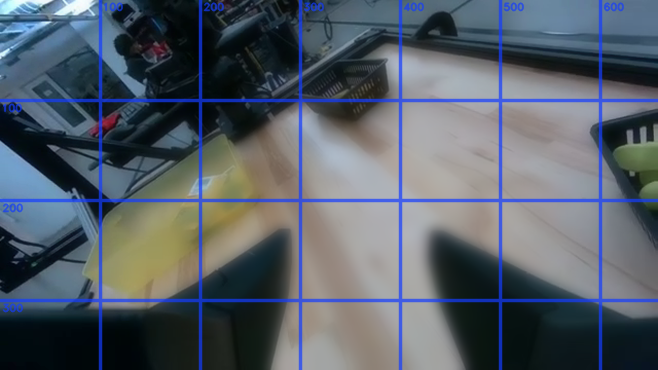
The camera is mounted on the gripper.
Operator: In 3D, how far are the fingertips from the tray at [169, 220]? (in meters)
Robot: approx. 0.419 meters
